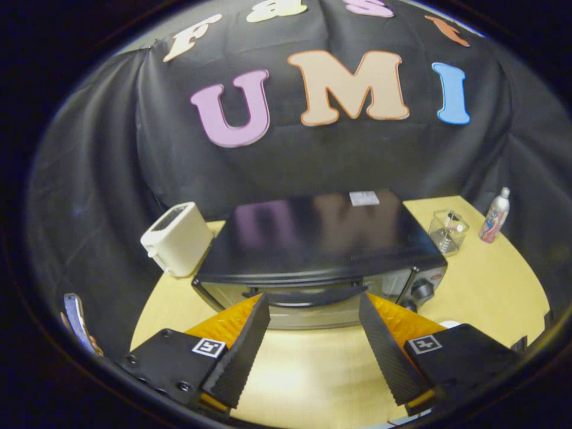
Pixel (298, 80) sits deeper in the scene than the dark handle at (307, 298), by 266 millimetres.
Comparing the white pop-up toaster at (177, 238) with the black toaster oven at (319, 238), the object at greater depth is the white pop-up toaster.
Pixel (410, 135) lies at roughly 500 millimetres from the camera.
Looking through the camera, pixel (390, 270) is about 177 millimetres away.
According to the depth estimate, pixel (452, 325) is 205 millimetres from the camera.
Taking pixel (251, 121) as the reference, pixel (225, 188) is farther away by 172 millimetres.
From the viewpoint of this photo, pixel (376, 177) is 617 millimetres away.
